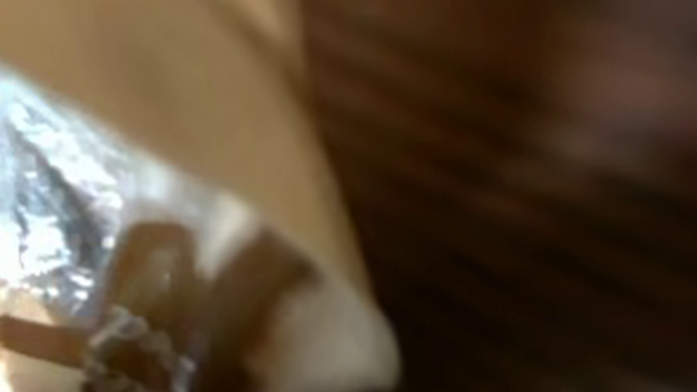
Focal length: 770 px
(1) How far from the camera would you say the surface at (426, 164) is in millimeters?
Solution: 71
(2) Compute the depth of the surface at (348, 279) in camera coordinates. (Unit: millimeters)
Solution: 81
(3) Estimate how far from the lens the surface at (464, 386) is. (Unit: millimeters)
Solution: 85
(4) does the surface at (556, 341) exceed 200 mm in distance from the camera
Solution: no
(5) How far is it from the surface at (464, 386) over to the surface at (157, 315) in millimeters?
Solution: 33
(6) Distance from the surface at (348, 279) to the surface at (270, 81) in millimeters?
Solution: 22
